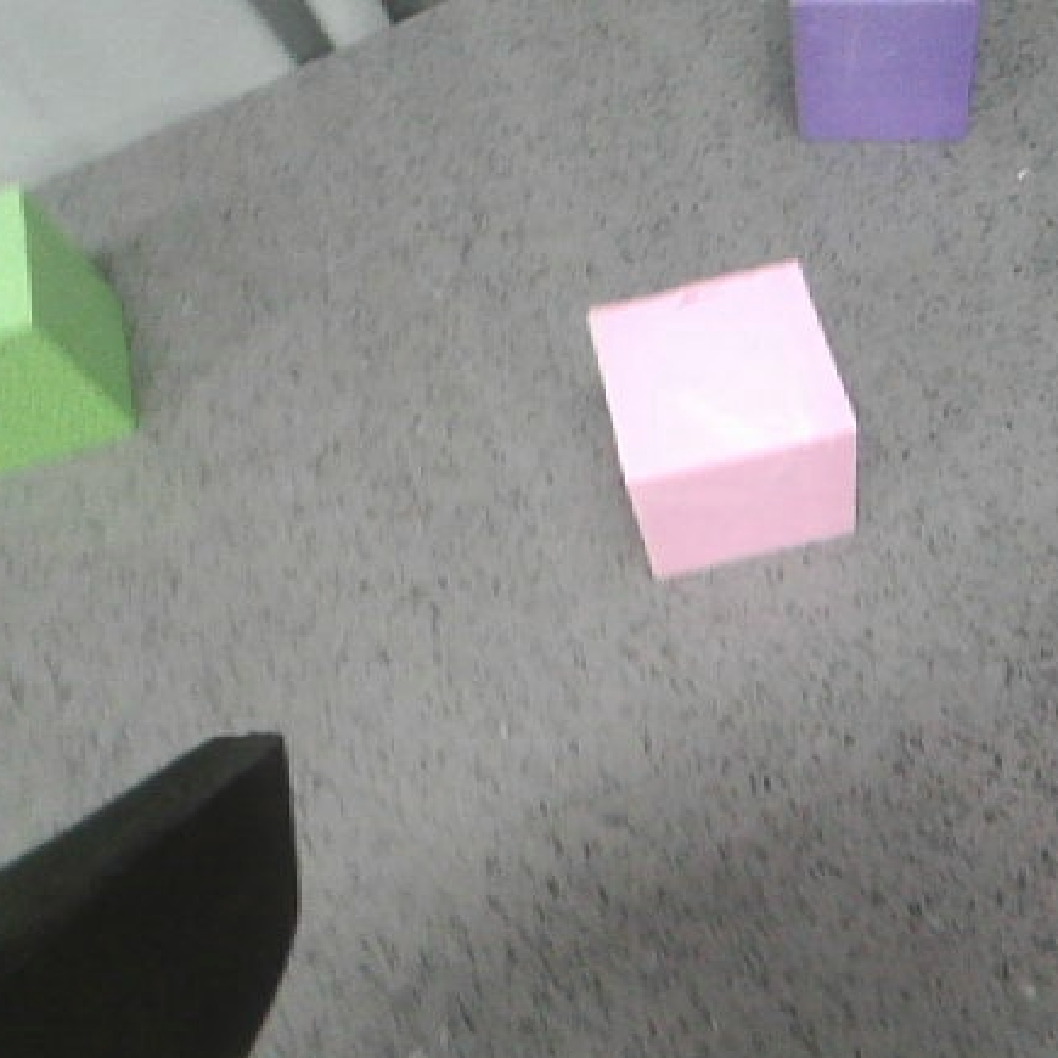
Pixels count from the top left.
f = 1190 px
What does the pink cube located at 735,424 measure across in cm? 6.0 cm
